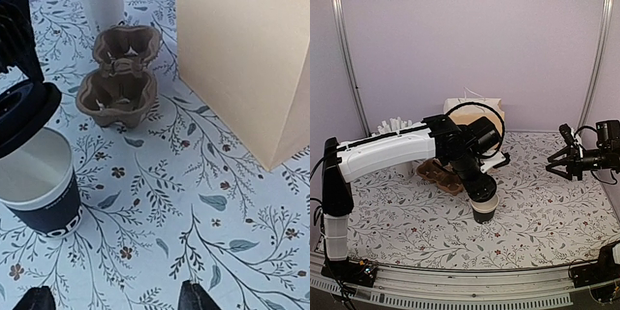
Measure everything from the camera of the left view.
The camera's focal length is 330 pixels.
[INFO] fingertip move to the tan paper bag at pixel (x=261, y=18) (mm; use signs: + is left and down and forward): (-141, -67, 227)
